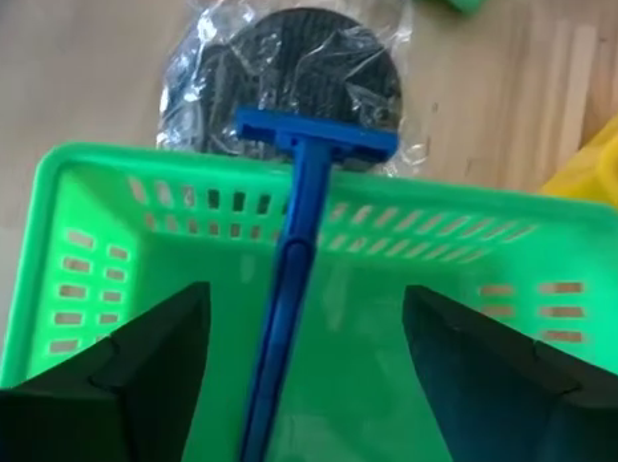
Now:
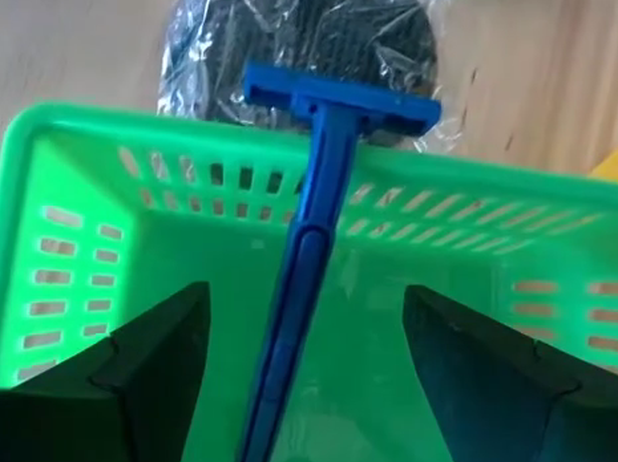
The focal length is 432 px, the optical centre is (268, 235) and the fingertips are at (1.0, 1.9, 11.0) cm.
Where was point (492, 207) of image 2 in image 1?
[451, 221]
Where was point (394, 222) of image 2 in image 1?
[368, 237]
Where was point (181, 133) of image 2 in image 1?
[183, 164]
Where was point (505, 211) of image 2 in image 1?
[462, 224]
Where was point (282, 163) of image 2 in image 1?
[270, 188]
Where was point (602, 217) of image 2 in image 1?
[543, 226]
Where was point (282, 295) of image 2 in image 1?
[273, 302]
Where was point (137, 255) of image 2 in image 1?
[141, 273]
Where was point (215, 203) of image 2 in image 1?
[211, 225]
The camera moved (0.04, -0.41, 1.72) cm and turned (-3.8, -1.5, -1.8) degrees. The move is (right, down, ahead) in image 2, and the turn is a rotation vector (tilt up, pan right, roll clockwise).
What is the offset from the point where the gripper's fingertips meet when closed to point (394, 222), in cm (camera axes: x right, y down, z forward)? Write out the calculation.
Match in image 1: (368, 237)
Lens distortion: small, but the parallax is too slight for a reliable depth
Estimated depth ≈ 12.6 cm
Right of the camera = (x - centre x) * depth / focal length = (394 - 268) * 12.6 / 432 = 3.7 cm
Down from the camera = (y - centre y) * depth / focal length = (222 - 235) * 12.6 / 432 = -0.4 cm
Offset = (right, down, depth) - fingertips = (3.7, -0.4, 12.6) - (1.0, 1.9, 11.0) = (2.7, -2.3, 1.6) cm
Between the fingers? no
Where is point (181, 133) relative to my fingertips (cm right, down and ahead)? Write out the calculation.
Match in image 1: (183, 164)
Lens distortion: small
Corrected for the turn = (183, 164) rotated by (3.8, 1.5, 1.8) degrees = (196, 132)
Parallax in x = 196 - 181 = 15 px
Pixels from centre = 196 - 268 = -72 px
Depth = (focal length * move right - pixels from centre * move ahead) / parallax = (432 * 0.04 - (-72) * 1.72) / 15 = (17.28 - (-123.84)) / 15 = 141.12 / 15 = 9.4 cm
Right of the camera = (x - centre x) * depth / focal length = (181 - 268) * 9.4 / 432 = -1.9 cm
Down from the camera = (y - centre y) * depth / focal length = (133 - 235) * 9.4 / 432 = -2.2 cm
Offset = (right, down, depth) - fingertips = (-1.9, -2.2, 9.4) - (1.0, 1.9, 11.0) = (-2.9, -4.1, -1.6) cm
Between the fingers? no
